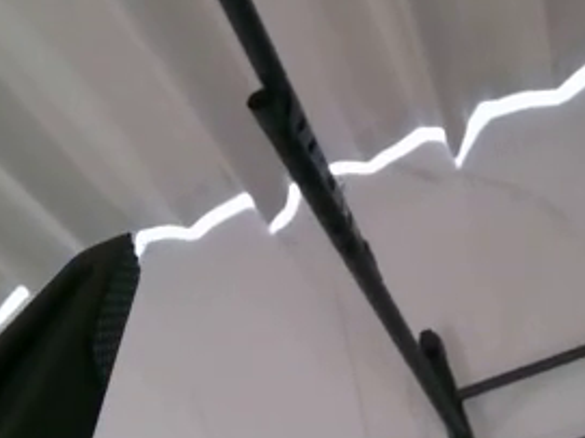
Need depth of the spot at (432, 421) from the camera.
Looks like 43.4 inches.
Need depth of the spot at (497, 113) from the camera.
Looks like 56.1 inches.
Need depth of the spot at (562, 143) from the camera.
Looks like 52.6 inches.
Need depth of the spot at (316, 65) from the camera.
Looks like 52.1 inches.
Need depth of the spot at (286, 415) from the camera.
Looks like 47.7 inches.
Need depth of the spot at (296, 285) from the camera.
Looks like 54.0 inches.
